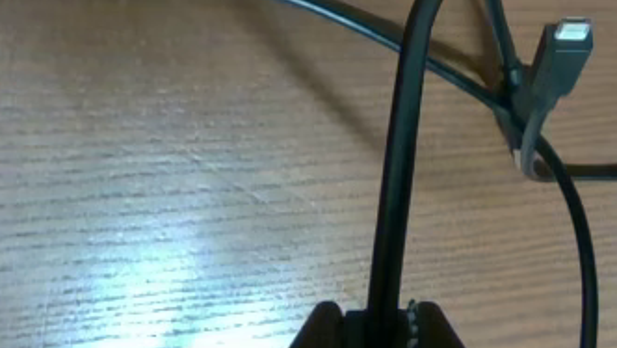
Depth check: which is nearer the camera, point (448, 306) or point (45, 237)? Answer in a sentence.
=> Of point (448, 306) and point (45, 237), the one in front from the camera's view is point (45, 237).
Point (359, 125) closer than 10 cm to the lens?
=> No
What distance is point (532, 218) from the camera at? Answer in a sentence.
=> The depth of point (532, 218) is 22.1 cm.
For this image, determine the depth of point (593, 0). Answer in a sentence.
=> The z-distance from the camera to point (593, 0) is 20.7 cm.
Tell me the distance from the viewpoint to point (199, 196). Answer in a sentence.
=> Point (199, 196) appears at a camera distance of 18.7 cm.
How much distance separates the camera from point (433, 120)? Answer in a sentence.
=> Point (433, 120) appears at a camera distance of 20.1 cm.
